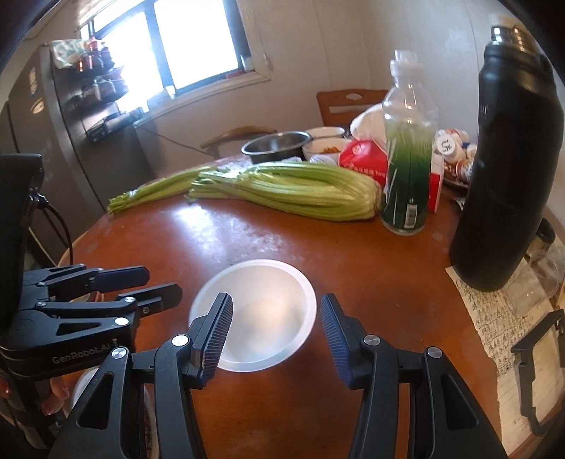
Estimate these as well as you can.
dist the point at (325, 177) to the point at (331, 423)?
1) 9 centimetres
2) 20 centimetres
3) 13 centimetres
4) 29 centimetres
4) 29 centimetres
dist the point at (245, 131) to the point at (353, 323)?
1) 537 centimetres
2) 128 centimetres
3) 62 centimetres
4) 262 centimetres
2) 128 centimetres
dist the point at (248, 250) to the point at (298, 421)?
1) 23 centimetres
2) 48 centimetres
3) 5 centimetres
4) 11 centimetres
1) 23 centimetres
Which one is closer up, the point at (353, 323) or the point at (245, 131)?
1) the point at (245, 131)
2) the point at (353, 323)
2) the point at (353, 323)
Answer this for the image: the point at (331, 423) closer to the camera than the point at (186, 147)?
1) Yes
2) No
1) Yes
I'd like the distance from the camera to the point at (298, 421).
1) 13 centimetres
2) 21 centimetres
1) 13 centimetres
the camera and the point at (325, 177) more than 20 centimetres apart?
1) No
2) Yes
2) Yes
